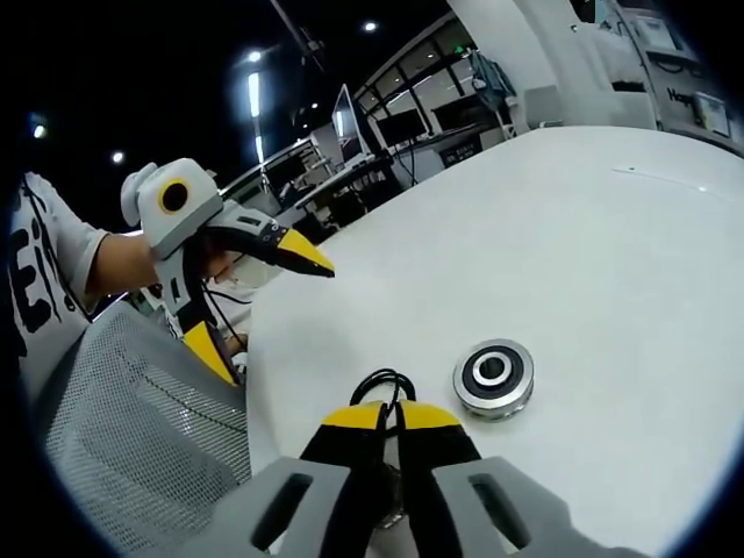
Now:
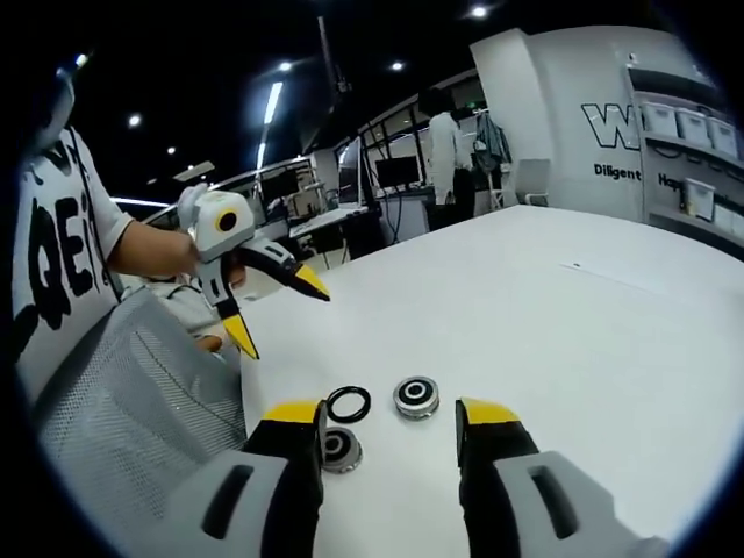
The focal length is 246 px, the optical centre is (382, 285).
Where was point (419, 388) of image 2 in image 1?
[498, 364]
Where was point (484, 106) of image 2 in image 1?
[472, 47]
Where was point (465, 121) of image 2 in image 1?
[457, 65]
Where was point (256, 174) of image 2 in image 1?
[261, 168]
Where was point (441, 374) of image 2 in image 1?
[523, 331]
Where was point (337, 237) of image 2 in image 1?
[357, 205]
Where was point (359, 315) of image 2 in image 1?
[384, 268]
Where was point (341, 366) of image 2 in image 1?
[364, 344]
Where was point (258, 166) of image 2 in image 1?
[261, 160]
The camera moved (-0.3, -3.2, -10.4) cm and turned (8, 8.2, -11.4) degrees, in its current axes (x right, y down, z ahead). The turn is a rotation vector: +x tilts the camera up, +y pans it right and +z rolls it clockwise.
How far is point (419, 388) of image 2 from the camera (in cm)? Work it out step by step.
Match in image 1: (498, 364)
Lens distortion: too large to triangulate
Depth ~ 20.9 cm
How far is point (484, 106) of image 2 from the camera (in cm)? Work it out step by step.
Match in image 1: (472, 47)
Lens distortion: too large to triangulate
Depth ~ 245.5 cm
